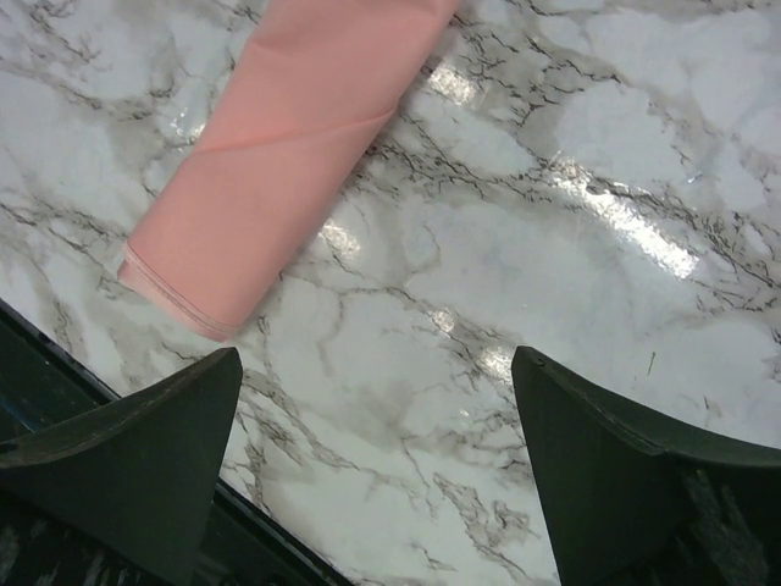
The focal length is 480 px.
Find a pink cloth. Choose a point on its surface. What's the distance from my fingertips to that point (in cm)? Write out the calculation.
Where the fingertips would meet: pixel (374, 359), depth ≈ 14.9 cm
Pink cloth: pixel (326, 67), depth ≈ 24.3 cm
Ahead = object depth − fingertip depth = 24.3 − 14.9 = 9.4 cm
Right of the fingertips ≈ -2.8 cm
Down from the fingertips ≈ -13.6 cm
Straight-line distance = √(ahead² + right² + down²) = √(9.4² + (-2.8)² + (-13.6)²) = 16.8 cm
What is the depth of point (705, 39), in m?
0.22
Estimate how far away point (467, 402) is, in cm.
29.1
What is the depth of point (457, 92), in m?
0.25
